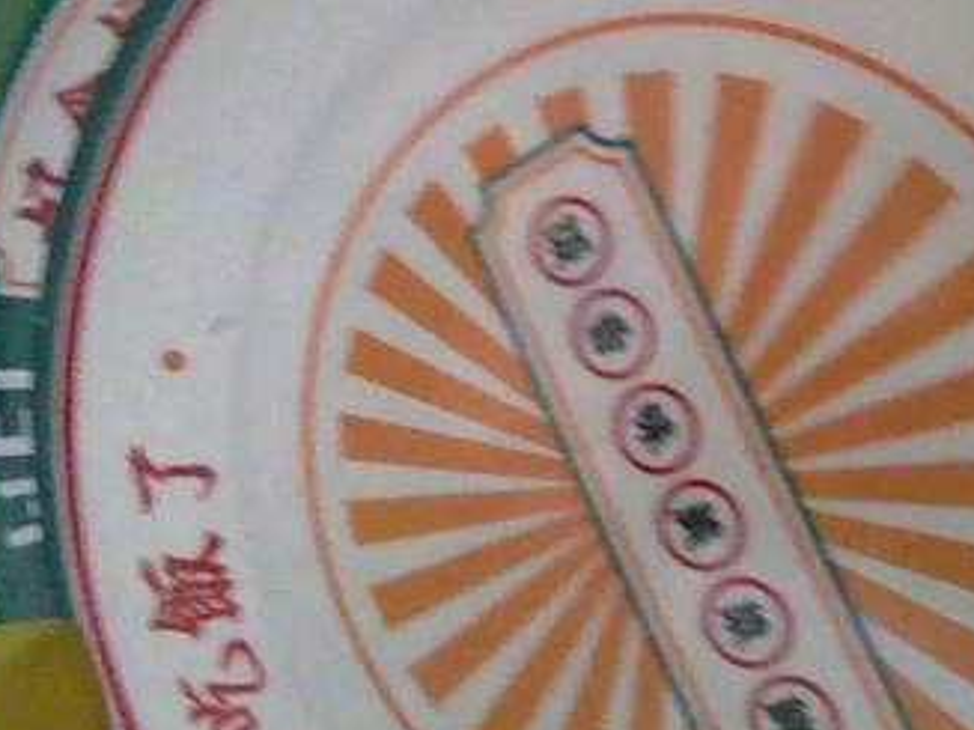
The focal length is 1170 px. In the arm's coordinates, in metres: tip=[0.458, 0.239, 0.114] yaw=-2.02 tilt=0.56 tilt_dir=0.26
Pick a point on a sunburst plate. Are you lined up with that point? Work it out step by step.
Sunburst plate: pixel (704, 418)
Going straight down, the gripper lands at: (820, 532)
Offset right in the picture ≈ -0.014 m
Offset up in the picture ≈ 0.012 m
Picture right, in the arm's axes = (cos(yaw), sin(yaw)) = (cos(-2.02), sin(-2.02)) = (-0.434, -0.901)
Picture up, in the arm's axes = (-sin(yaw), cos(yaw)) = (0.901, -0.434)
Move = offset right × picture right + offset up × picture up = -0.014 × (-0.434, -0.901) + 0.012 × (0.901, -0.434) = (0.017, 0.007) m
New position = tip + move = (0.458, 0.239) + (0.017, 0.007) = (0.475, 0.246) m
Length of the move = √(0.017² + 0.007²) = 0.018 m
Lined up (within 0.02 m)? 0.018 < 0.02, so yes
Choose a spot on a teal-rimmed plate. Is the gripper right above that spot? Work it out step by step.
Teal-rimmed plate: pixel (4, 308)
Going straight down, the gripper lands at: (820, 532)
Offset right in the picture ≈ -0.118 m
Offset up in the picture ≈ 0.023 m
Picture right, in the arm's axes = (cos(yaw), sin(yaw)) = (cos(-2.02), sin(-2.02)) = (-0.434, -0.901)
Picture up, in the arm's axes = (-sin(yaw), cos(yaw)) = (0.901, -0.434)
Move = offset right × picture right + offset up × picture up = -0.118 × (-0.434, -0.901) + 0.023 × (0.901, -0.434) = (0.072, 0.096) m
New position = tip + move = (0.458, 0.239) + (0.072, 0.096) = (0.530, 0.335) m
Length of the move = √(0.072² + 0.096²) = 0.120 m
Lined up (within 0.02 m)? 0.120 ≥ 0.02, so no
